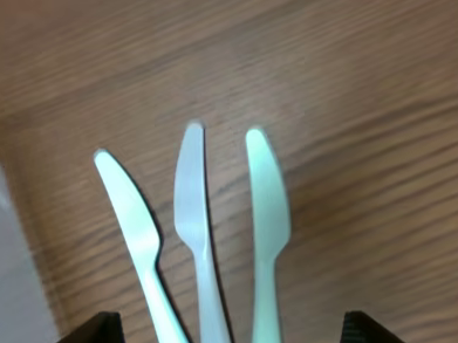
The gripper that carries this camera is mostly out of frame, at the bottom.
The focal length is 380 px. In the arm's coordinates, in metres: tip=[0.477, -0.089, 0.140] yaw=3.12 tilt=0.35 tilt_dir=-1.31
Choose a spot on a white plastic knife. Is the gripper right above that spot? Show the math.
White plastic knife: at (272, 226)
Spot straight below the gripper: (251, 222)
Offset right in the picture: about 0.014 m
Offset up in the picture: about -0.002 m
Picture right, in the arm's axes = (cos(yaw), sin(yaw)) = (cos(3.12), sin(3.12)) = (-1.000, 0.022)
Picture up, in the arm's axes = (-sin(yaw), cos(yaw)) = (-0.022, -1.000)
Move = offset right * picture right + offset up * picture up = 0.014 * (-1.000, 0.022) + (-0.002) * (-0.022, -1.000) = (-0.014, 0.002) m
New position = tip + move = (0.477, -0.089) + (-0.014, 0.002) = (0.463, -0.087) m
Length of the move = sqrt((-0.014)^2 + 0.002^2) = 0.014 m
Lined up (within 0.02 m)? 0.014 < 0.02, so yes
